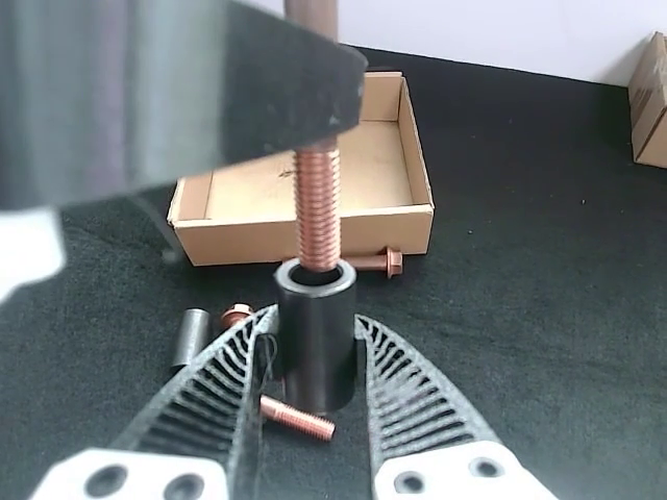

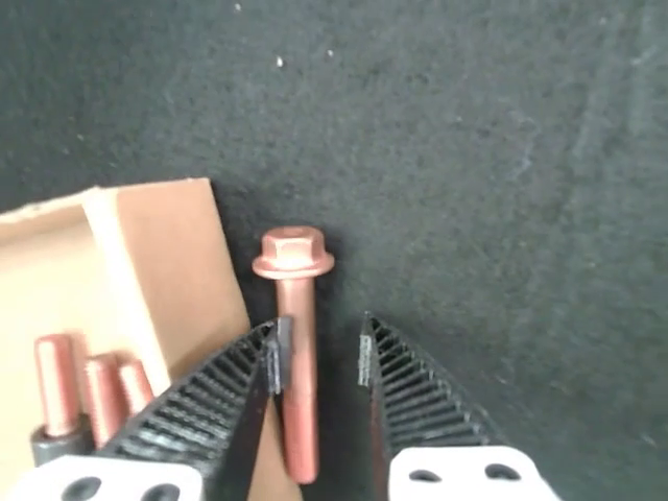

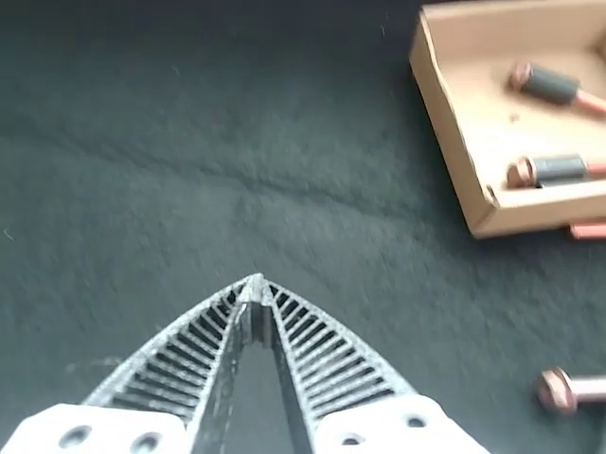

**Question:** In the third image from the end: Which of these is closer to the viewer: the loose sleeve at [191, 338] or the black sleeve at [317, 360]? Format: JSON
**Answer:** {"answer": "black sleeve"}

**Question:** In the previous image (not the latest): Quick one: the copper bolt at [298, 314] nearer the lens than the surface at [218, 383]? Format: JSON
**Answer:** {"answer": false}

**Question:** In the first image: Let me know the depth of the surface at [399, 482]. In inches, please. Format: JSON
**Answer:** {"answer_in": 2.9}

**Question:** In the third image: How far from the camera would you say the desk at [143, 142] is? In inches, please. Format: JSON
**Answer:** {"answer_in": 10.4}

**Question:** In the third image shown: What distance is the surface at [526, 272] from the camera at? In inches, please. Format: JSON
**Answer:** {"answer_in": 9.6}

